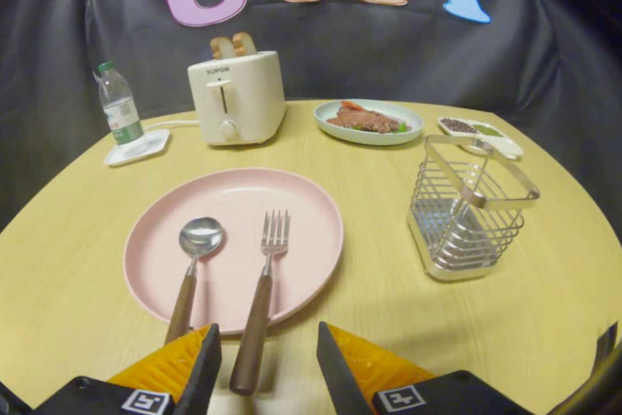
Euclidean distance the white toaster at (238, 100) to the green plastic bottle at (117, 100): 24.7 centimetres
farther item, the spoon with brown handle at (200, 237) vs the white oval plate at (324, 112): the white oval plate
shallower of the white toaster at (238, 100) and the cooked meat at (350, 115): the white toaster
